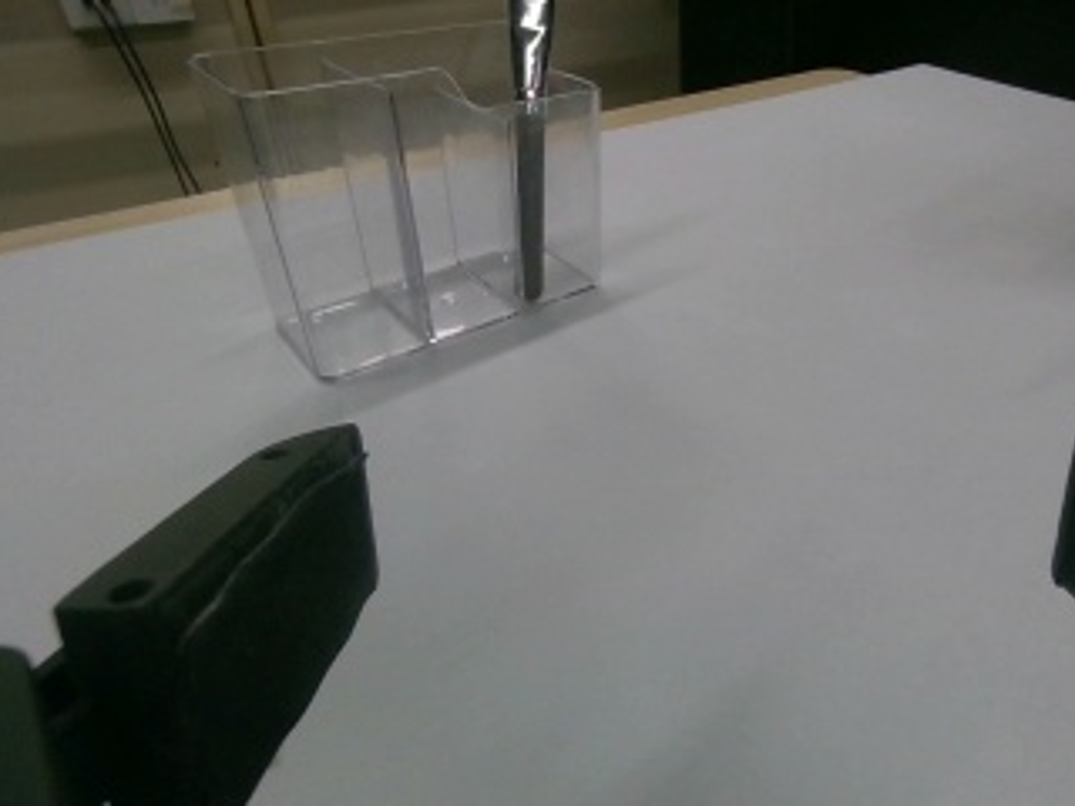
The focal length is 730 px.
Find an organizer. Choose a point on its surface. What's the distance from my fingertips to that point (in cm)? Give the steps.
Where the fingertips would meet: at (705, 451), depth ≈ 11.4 cm
Organizer: at (361, 125), depth ≈ 22.6 cm
Ahead = object depth - fingertip depth = 22.6 - 11.4 = 11.2 cm
Right of the fingertips ≈ -9.7 cm
Down from the fingertips ≈ -9.4 cm
Total distance = √(ahead² + right² + down²) = √(11.2² + (-9.7)² + (-9.4)²) = 17.5 cm
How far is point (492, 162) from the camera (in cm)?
25.9
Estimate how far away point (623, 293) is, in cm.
32.4
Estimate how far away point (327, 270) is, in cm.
24.4
